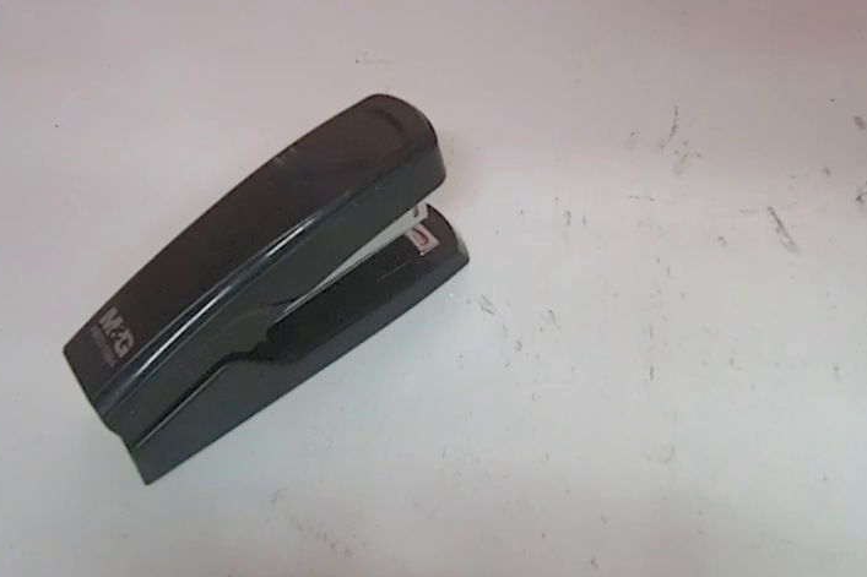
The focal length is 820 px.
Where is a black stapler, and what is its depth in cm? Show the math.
Position in the image: (312, 256)
Opposite edges: (93, 406), (442, 162)
Size in the image = sqrt((442 - 93)^2 + (406 - 162)^2) = 426 px
Real size ≈ 9.7 cm
Distance from the camera = focal length * real size / size in the image = 820 * 9.7 / 426 = 18.7 cm
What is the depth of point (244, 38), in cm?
31.7
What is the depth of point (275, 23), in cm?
32.2
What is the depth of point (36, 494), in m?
0.203
